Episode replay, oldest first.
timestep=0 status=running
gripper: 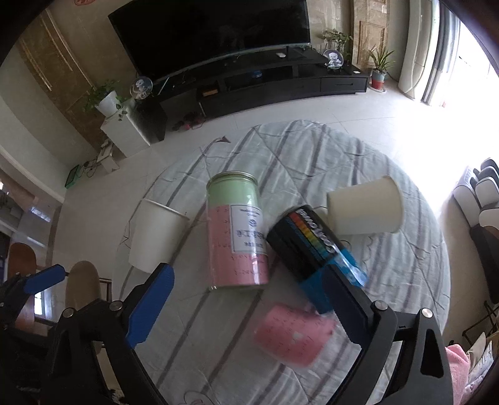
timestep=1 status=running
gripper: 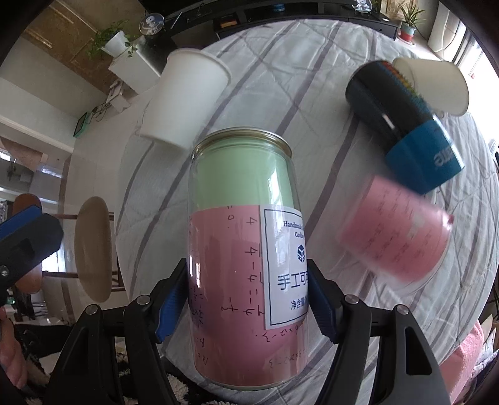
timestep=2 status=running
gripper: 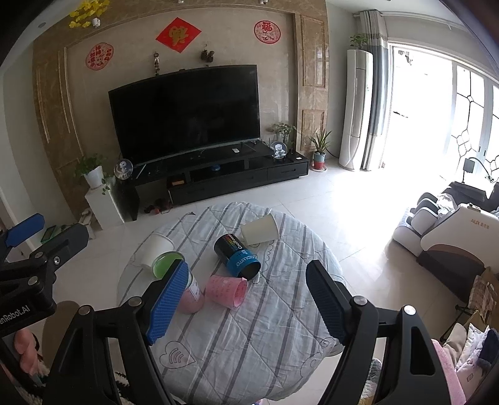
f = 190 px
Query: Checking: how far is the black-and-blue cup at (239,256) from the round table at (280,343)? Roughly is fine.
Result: Best guess: 205 millimeters.
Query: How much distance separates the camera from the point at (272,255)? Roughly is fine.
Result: About 476 millimeters from the camera.
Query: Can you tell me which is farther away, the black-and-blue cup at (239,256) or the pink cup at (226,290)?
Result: The black-and-blue cup lies farther out.
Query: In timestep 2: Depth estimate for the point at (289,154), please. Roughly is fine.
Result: The camera is 2172 millimeters from the point at (289,154).
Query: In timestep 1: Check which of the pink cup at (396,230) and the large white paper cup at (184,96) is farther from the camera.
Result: The large white paper cup is the farther one.
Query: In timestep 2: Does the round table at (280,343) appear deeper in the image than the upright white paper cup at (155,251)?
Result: No
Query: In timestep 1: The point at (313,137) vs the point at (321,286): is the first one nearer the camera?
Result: No
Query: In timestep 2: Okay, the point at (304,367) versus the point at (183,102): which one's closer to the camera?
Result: The point at (304,367), it seems.
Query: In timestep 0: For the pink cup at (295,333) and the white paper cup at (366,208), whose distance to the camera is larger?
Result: Probably the white paper cup.
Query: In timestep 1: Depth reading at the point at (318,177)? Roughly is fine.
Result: Approximately 148 millimeters.
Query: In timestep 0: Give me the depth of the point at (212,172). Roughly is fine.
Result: I'd estimate 308 millimeters.
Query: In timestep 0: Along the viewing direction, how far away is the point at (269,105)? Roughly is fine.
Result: 1447 millimeters or so.
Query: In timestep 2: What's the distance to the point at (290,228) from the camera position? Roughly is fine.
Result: Maybe 548 millimeters.
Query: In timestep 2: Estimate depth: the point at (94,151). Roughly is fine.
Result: Around 1466 millimeters.
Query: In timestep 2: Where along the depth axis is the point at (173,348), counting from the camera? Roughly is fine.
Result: Roughly 292 millimeters.
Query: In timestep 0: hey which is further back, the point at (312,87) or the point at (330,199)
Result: The point at (312,87), it's more distant.
